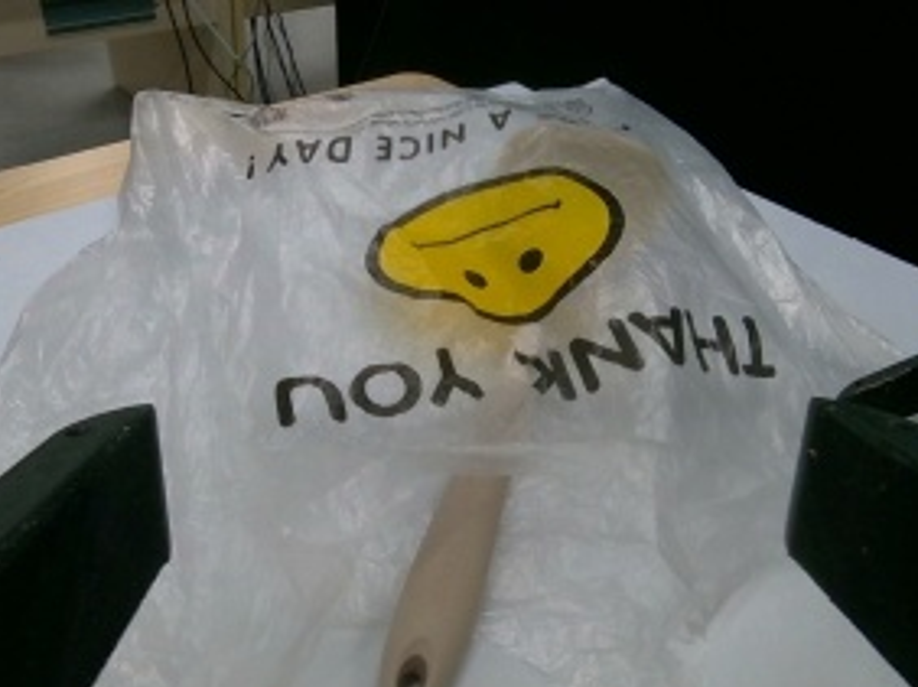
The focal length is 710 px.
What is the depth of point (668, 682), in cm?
20.6
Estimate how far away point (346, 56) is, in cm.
145.0
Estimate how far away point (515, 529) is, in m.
0.240
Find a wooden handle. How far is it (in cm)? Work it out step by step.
Pixel: (441, 600)
Edge pixels: (401, 589), (475, 614)
Size in pixels = sqrt((475 - 401)^2 + (614 - 589)^2) = 78 px
True size ≈ 2.4 cm
Depth = focal length * true size / size in pixels = 710 * 2.4 / 78 = 21.8 cm
